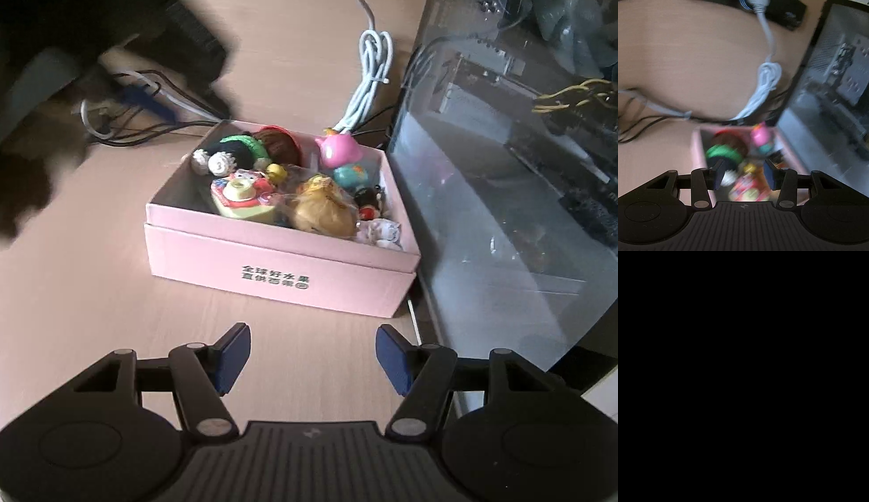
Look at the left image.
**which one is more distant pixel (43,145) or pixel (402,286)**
pixel (43,145)

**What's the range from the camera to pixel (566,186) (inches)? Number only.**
4.7

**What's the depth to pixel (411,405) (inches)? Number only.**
2.5

